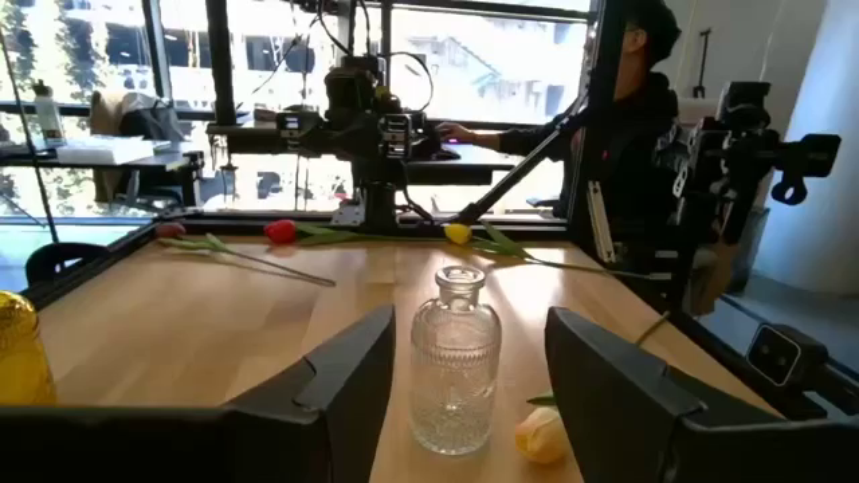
Which side of the yellow tulip located at 541,435 do I put my fingers on to slide it closer to the gripper, right or left, in the camera view?
right
If the camera wanted to lean toward the yellow vase located at 28,389, which way would it lean, right or left?
left
Sweeping a vertical line from the image's left edge toward its right, would it reach the yellow vase located at 28,389 before the yellow tulip located at 541,435?
yes
